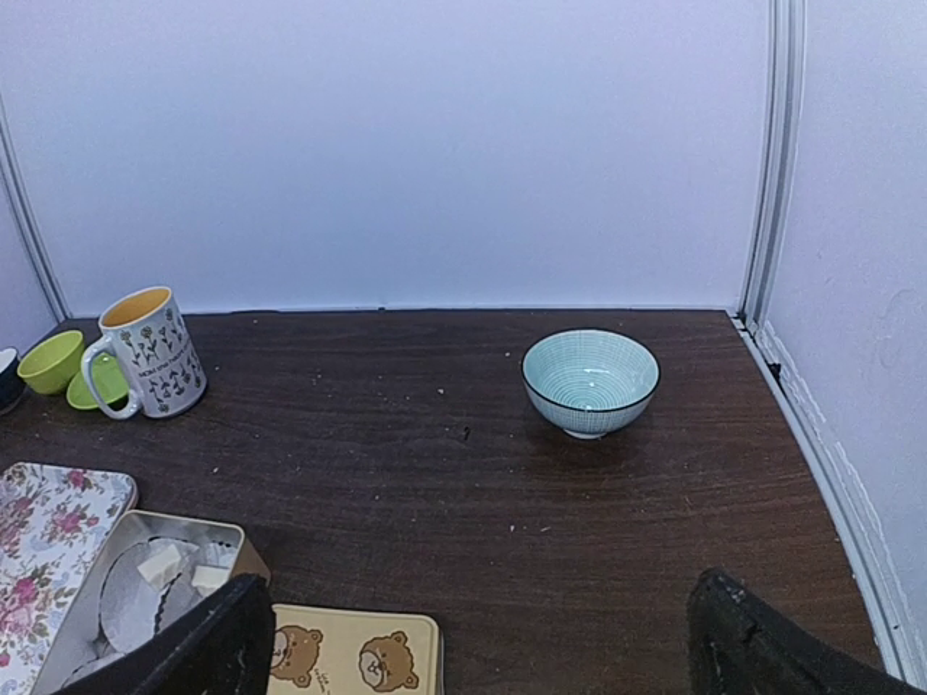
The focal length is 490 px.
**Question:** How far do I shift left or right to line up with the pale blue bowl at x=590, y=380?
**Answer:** 4.0 in right

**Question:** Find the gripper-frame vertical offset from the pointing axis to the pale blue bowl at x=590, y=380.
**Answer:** 4.3 in down

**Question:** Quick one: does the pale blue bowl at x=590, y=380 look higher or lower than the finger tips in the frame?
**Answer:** Higher

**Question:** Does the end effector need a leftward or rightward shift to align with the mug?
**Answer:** Left

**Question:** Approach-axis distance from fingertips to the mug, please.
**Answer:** About 12.2 in

